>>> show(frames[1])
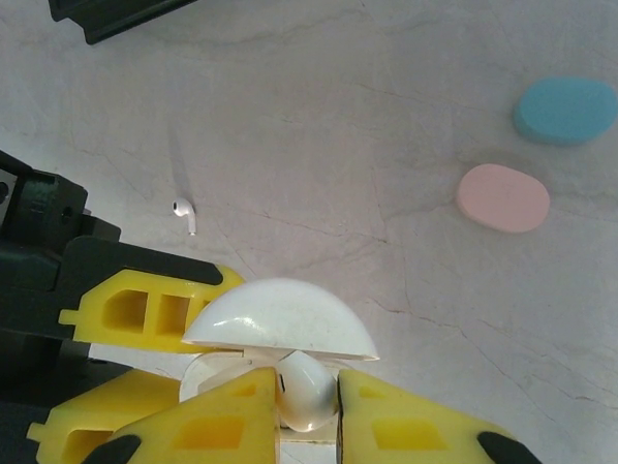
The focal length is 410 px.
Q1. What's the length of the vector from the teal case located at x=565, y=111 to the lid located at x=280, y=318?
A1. 273 millimeters

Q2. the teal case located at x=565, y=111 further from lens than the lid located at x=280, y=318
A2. yes

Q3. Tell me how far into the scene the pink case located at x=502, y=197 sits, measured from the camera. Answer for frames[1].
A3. 278 millimeters

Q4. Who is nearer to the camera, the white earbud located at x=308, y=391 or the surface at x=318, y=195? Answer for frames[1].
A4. the white earbud located at x=308, y=391

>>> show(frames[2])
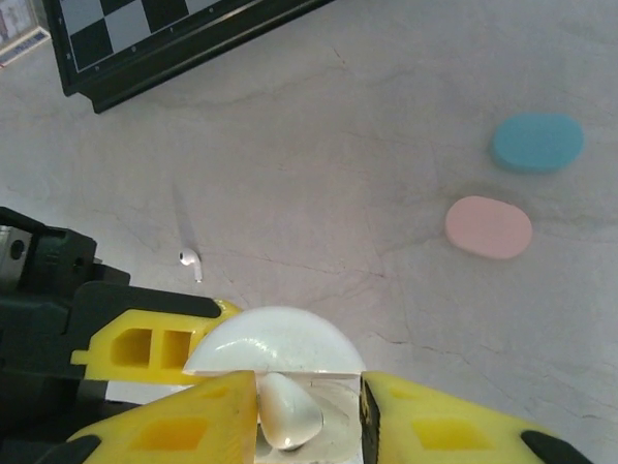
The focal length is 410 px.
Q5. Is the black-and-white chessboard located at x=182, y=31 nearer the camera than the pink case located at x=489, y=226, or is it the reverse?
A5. the pink case

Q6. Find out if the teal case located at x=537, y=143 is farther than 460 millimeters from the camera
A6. no

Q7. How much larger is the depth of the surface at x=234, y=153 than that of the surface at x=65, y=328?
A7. 270 millimeters

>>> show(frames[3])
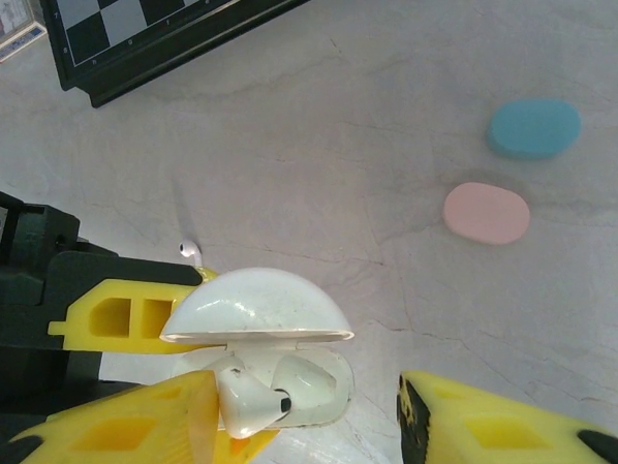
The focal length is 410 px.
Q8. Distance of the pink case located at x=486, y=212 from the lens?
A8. 298 millimeters

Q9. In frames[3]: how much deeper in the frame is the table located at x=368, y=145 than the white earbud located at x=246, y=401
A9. 247 millimeters

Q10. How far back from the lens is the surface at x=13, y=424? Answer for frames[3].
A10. 97 millimeters

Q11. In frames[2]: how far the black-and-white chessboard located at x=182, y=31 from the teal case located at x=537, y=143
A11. 304 millimeters

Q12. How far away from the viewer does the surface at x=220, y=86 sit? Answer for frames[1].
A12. 349 millimeters

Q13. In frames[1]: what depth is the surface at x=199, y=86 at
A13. 353 millimeters

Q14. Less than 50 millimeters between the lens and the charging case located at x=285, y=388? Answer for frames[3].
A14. no

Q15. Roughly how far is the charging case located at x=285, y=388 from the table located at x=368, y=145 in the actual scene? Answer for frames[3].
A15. 276 millimeters

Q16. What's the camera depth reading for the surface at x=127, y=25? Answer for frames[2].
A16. 368 millimeters

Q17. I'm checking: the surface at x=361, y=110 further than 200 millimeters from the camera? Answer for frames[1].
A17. yes

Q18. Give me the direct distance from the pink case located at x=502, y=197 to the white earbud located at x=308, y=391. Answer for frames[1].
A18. 239 millimeters

